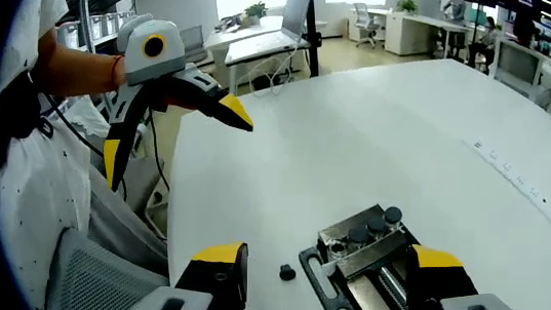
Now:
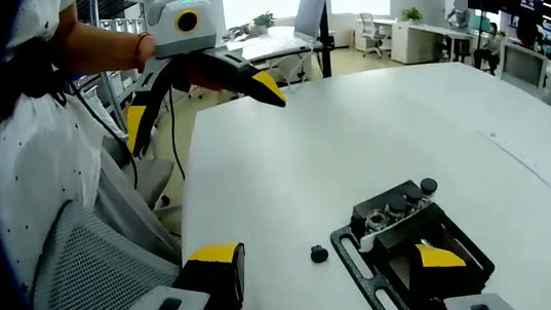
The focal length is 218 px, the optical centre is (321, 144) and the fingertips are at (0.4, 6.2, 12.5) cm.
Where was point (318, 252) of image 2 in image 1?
[286, 271]
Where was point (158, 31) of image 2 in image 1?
[127, 57]
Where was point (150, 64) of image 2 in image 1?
[123, 91]
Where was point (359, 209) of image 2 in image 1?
[323, 235]
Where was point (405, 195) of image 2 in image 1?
[367, 226]
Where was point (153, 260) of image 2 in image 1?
[143, 273]
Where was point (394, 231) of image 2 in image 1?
[354, 259]
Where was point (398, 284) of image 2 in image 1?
[357, 306]
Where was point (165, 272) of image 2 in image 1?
[154, 284]
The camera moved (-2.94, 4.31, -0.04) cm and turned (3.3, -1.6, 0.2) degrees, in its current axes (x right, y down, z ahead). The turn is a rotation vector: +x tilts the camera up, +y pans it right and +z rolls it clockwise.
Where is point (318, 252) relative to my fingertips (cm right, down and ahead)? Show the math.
Same point in image 1: (286, 271)
Lens distortion: too large to triangulate
Depth by eye ≈ 20.5 cm
Right of the camera ≈ -0.3 cm
Down from the camera ≈ 11.1 cm
Offset = (right, down, depth) - fingertips = (-0.3, 11.1, 20.5) - (0.4, 6.2, 12.5) = (-0.7, 4.9, 8.0) cm
Between the fingers? no
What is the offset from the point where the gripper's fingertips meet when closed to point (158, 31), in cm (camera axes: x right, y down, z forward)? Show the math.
Same point in image 1: (127, 57)
Lens distortion: too large to triangulate
Depth by eye ≈ 16.4 cm
Right of the camera ≈ -17.8 cm
Down from the camera ≈ -12.4 cm
Offset = (right, down, depth) - fingertips = (-17.8, -12.4, 16.4) - (0.4, 6.2, 12.5) = (-18.2, -18.6, 3.9) cm
Between the fingers? no
